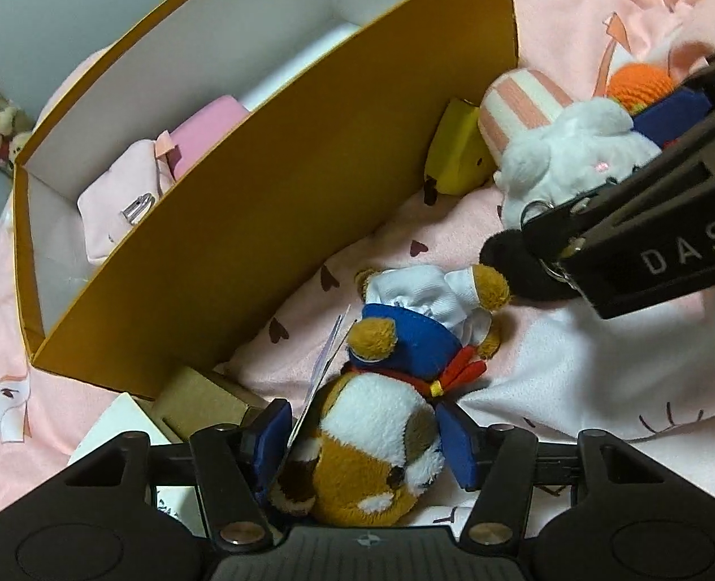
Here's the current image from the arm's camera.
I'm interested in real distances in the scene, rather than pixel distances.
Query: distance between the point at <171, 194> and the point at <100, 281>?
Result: about 1.8 in
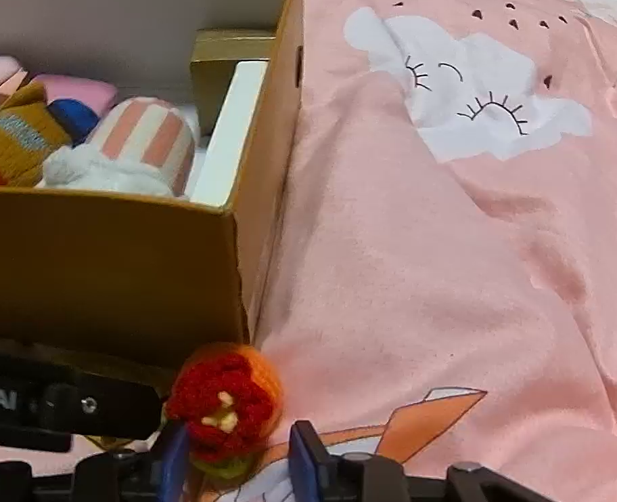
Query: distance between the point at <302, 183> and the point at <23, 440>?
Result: about 7.9 in
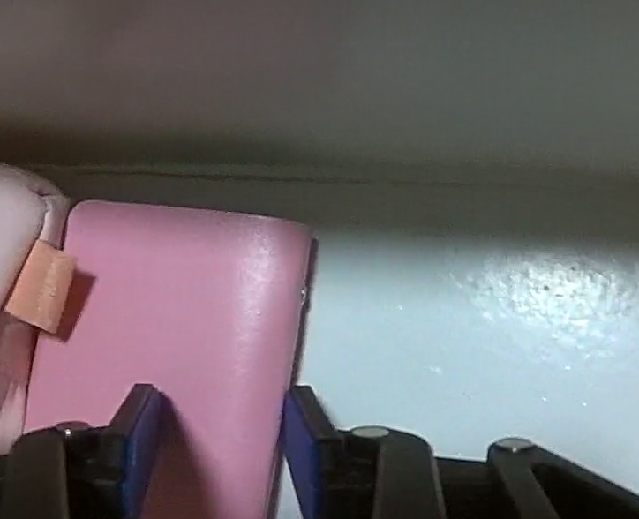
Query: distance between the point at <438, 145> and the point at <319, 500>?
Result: about 3.1 in
